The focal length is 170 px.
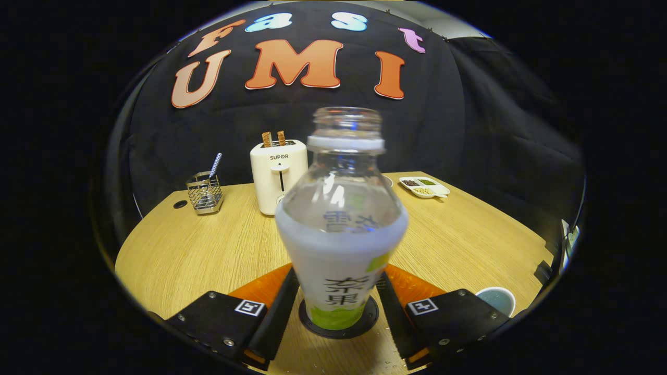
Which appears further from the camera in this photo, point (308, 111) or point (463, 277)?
point (308, 111)

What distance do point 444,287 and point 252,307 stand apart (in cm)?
22.9

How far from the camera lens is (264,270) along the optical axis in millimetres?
194

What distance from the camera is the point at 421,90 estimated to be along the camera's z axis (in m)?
0.599

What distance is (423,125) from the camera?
0.679 meters

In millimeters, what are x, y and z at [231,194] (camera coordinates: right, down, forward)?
(-294, 1, 410)

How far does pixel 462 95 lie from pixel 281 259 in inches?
48.83

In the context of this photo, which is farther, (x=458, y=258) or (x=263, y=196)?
(x=263, y=196)

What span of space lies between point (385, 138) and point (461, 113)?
618 millimetres

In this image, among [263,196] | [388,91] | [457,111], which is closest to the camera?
[263,196]

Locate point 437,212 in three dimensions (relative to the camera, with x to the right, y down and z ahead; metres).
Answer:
(0.242, 0.051, 0.361)

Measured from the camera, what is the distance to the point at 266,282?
10.1cm

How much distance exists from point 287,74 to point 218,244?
1.977 feet

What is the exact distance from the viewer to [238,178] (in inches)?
20.76

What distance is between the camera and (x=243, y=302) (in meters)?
0.064

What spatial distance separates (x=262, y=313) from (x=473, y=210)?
517 mm

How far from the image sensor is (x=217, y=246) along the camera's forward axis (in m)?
0.220

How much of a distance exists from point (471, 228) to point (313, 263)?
38.1 centimetres

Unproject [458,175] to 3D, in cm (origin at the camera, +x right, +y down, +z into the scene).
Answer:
(73.5, -13.3, 85.1)

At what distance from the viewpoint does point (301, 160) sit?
29.7cm

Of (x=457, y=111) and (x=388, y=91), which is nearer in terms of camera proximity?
(x=388, y=91)

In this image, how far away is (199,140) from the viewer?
1.392 feet

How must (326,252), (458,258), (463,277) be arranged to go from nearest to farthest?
1. (326,252)
2. (463,277)
3. (458,258)
